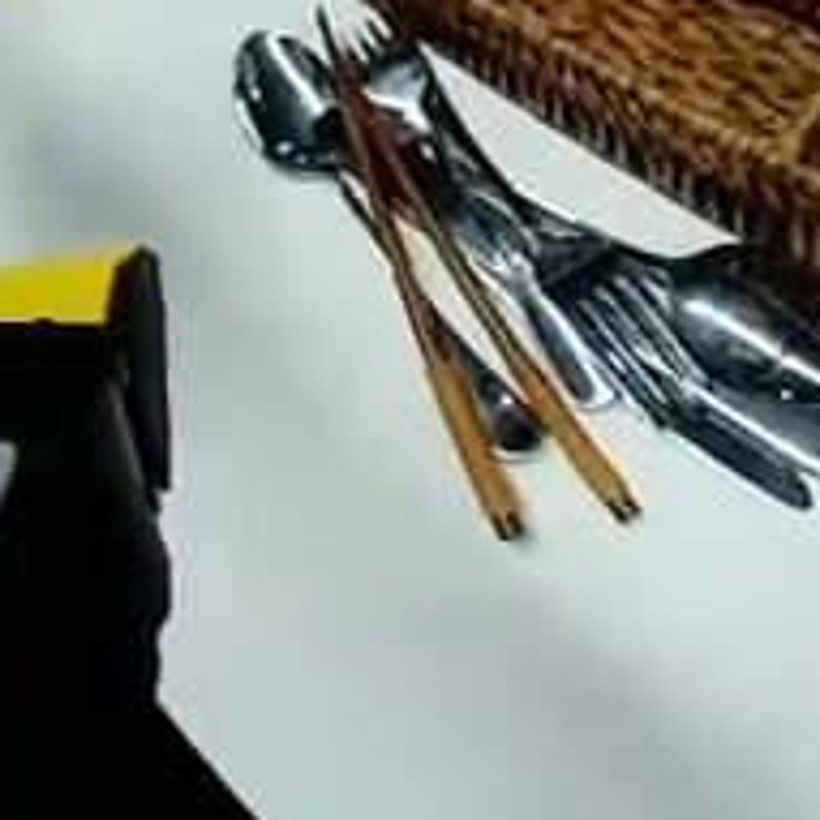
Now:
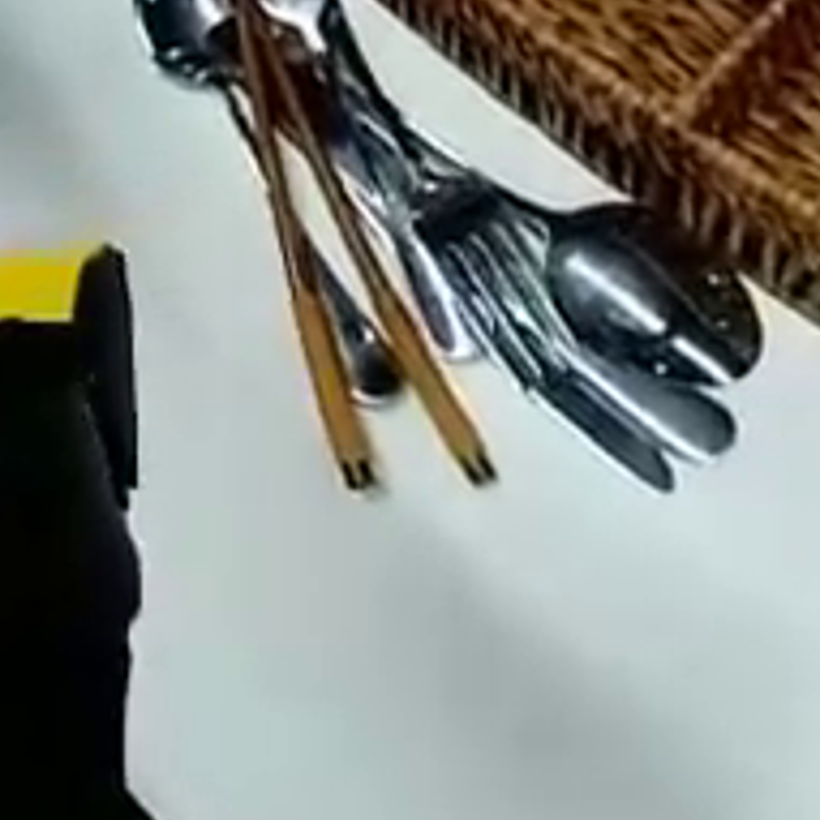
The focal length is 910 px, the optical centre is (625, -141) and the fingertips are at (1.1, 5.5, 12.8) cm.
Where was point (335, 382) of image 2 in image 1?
[477, 442]
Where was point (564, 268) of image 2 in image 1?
[687, 311]
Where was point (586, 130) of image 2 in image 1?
[695, 179]
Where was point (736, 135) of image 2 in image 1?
out of view
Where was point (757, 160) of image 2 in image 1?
out of view
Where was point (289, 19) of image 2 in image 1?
[393, 104]
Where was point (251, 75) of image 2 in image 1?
[361, 161]
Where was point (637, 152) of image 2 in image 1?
[747, 193]
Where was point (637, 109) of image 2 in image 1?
[746, 152]
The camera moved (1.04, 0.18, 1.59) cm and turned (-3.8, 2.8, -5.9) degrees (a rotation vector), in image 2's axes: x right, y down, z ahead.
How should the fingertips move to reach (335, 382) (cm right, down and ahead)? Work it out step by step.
Match in image 1: (477, 442)
Lens distortion: too large to triangulate
Estimated depth ≈ 21.5 cm
Right of the camera ≈ -8.1 cm
Down from the camera ≈ 14.7 cm
Offset = (right, down, depth) - fingertips = (-8.1, 14.7, 21.5) - (1.1, 5.5, 12.8) = (-9.2, 9.2, 8.7) cm
Between the fingers? no
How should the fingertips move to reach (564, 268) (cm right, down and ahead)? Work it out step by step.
Match in image 1: (687, 311)
Lens distortion: too large to triangulate
Estimated depth ≈ 24.2 cm
Right of the camera ≈ -1.8 cm
Down from the camera ≈ 11.8 cm
Offset = (right, down, depth) - fingertips = (-1.8, 11.8, 24.2) - (1.1, 5.5, 12.8) = (-2.9, 6.3, 11.4) cm
Between the fingers? no
